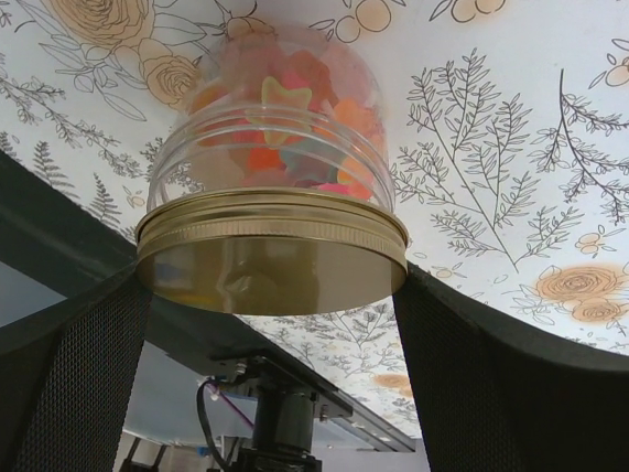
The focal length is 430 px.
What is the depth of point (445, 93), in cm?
16.6
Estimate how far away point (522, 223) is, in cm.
21.8
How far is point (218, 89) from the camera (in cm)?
14.1
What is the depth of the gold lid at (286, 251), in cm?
11.5
